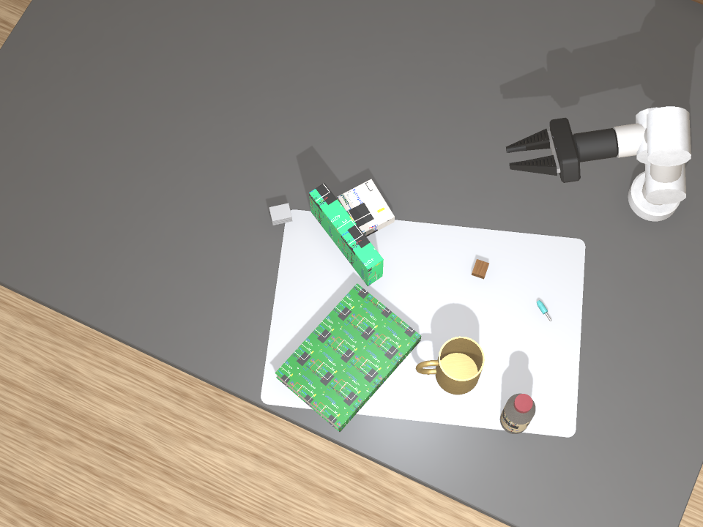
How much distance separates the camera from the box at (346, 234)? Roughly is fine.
2.1m
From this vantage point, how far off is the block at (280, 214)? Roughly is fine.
2.2m
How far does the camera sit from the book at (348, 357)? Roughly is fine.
2.1m
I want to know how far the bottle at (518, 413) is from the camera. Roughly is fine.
2.0m
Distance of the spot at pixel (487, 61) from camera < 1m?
no
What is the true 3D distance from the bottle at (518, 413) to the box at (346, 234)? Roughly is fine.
0.4m
